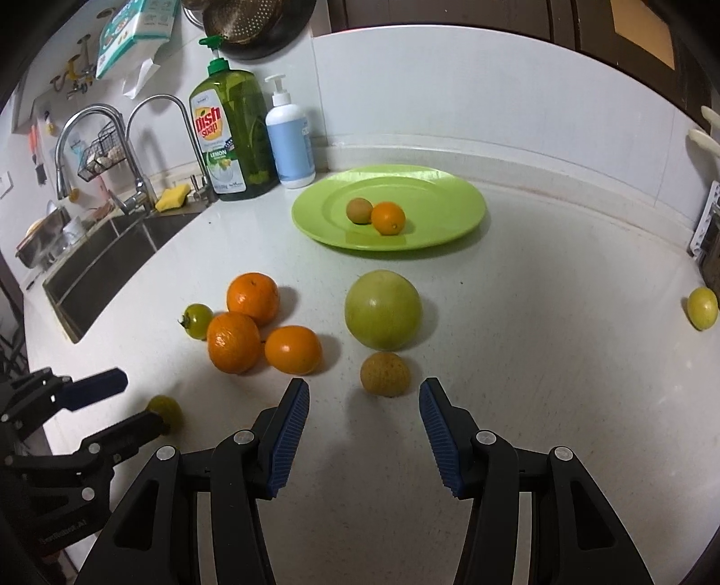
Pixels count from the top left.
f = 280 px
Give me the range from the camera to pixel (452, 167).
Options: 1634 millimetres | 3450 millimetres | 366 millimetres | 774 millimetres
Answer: 366 millimetres
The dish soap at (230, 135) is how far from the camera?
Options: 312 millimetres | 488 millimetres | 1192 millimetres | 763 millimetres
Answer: 312 millimetres
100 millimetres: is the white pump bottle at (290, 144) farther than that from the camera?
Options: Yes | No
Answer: Yes
